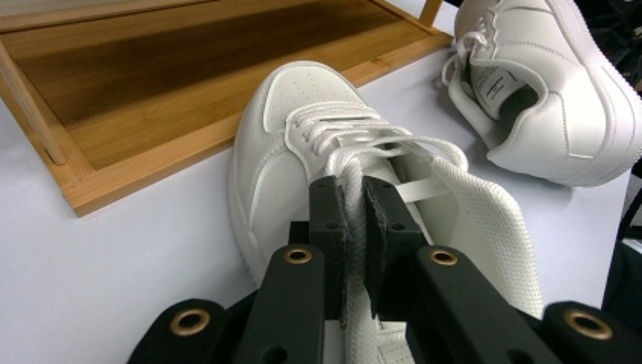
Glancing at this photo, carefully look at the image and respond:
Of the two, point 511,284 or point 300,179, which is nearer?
point 511,284

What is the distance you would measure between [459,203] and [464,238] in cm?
1.2

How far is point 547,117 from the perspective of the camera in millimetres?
235

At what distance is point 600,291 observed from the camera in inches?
8.91

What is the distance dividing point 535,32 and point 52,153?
0.368 m

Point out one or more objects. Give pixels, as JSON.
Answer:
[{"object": "sneaker", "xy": [288, 129]}]

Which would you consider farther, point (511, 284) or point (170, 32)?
point (170, 32)

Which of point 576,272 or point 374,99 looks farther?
point 374,99

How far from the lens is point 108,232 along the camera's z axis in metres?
0.185

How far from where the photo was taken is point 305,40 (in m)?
0.368

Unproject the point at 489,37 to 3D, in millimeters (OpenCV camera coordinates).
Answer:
(156, -132, 298)

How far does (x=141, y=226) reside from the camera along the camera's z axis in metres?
0.191

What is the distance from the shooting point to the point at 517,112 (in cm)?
29.0

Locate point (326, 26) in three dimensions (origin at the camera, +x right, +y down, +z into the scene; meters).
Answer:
(0.008, -0.188, 0.398)

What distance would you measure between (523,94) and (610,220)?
130 millimetres

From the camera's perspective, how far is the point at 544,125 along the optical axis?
23.5 centimetres

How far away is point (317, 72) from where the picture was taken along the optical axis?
226 mm

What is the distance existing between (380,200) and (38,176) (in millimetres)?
215
